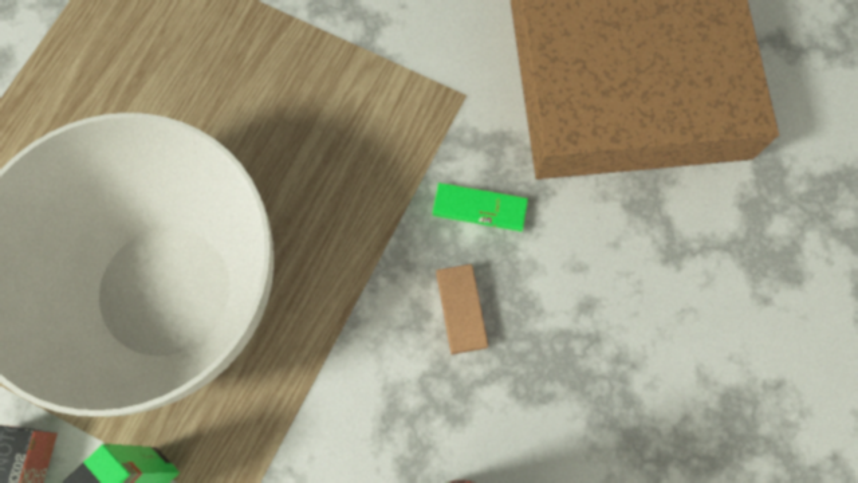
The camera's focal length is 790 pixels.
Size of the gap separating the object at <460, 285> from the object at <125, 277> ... 10.3cm
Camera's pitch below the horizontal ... 74°
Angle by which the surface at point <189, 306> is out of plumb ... 90°
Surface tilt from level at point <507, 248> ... 0°
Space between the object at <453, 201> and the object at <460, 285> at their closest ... 3.0cm
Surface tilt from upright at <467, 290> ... 90°
